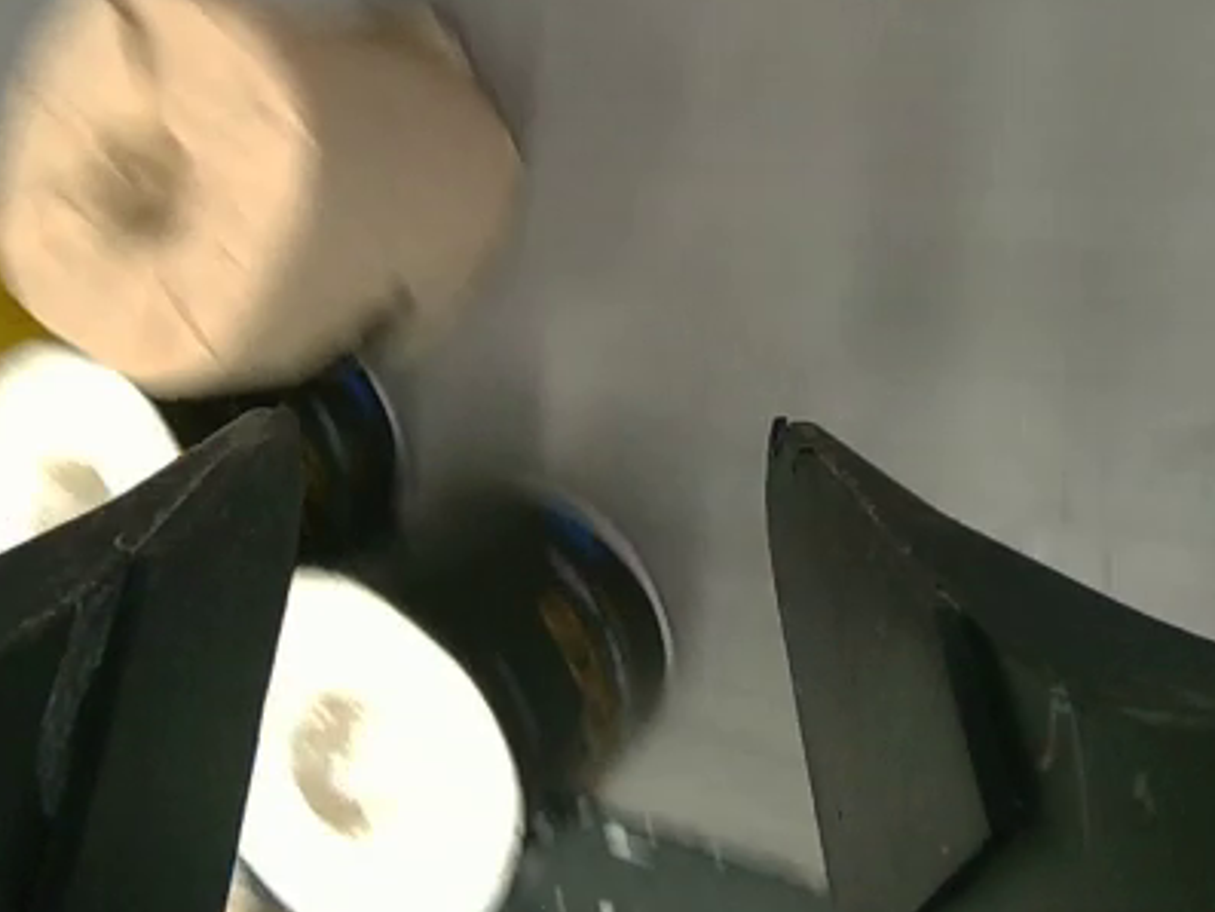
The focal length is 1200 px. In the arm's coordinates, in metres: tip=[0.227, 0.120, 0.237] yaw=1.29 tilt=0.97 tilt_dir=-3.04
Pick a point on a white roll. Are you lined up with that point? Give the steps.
White roll: pixel (384, 803)
Spot straight below the gripper: (911, 358)
Offset right in the picture ≈ -0.105 m
Offset up in the picture ≈ -0.111 m
Picture right, in the arm's axes = (cos(yaw), sin(yaw)) = (cos(1.29), sin(1.29)) = (0.277, 0.961)
Picture up, in the arm's axes = (-sin(yaw), cos(yaw)) = (-0.961, 0.277)
Move = offset right × picture right + offset up × picture up = -0.105 × (0.277, 0.961) + (-0.111) × (-0.961, 0.277) = (0.078, -0.132) m
Goal = tip + move = (0.227, 0.120) + (0.078, -0.132) = (0.305, -0.012) m
Length of the move = √(0.078² + (-0.132)²) = 0.153 m
Lined up (within 0.02 m)? 0.153 ≥ 0.02, so no
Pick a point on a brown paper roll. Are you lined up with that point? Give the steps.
Brown paper roll: pixel (243, 188)
Spot straight below the gripper: (911, 358)
Offset right in the picture ≈ -0.142 m
Offset up in the picture ≈ 0.044 m
Picture right, in the arm's axes = (cos(yaw), sin(yaw)) = (cos(1.29), sin(1.29)) = (0.277, 0.961)
Picture up, in the arm's axes = (-sin(yaw), cos(yaw)) = (-0.961, 0.277)
Move = offset right × picture right + offset up × picture up = -0.142 × (0.277, 0.961) + 0.044 × (-0.961, 0.277) = (-0.082, -0.124) m
Goal = tip + move = (0.227, 0.120) + (-0.082, -0.124) = (0.145, -0.004) m
Length of the move = √((-0.082)² + (-0.124)²) = 0.149 m
Lined up (within 0.02 m)? 0.149 ≥ 0.02, so no
